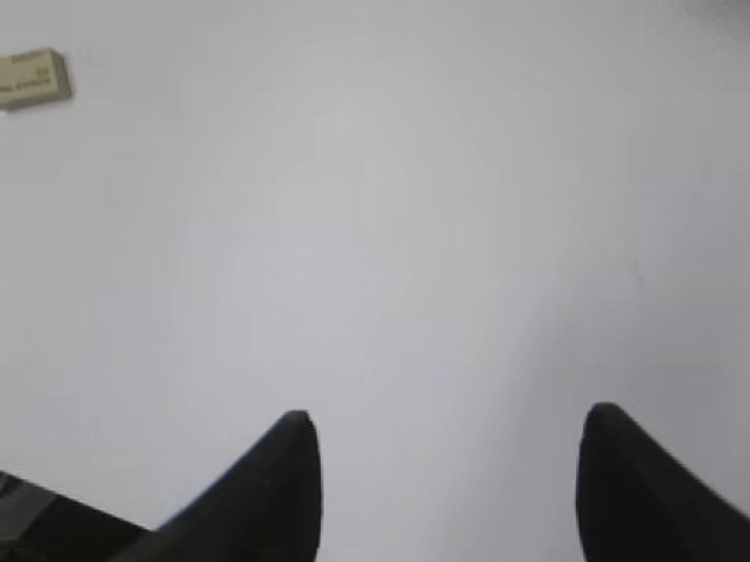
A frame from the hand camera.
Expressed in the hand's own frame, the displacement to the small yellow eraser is 18.4 centimeters left, 4.0 centimeters up and 23.8 centimeters forward.
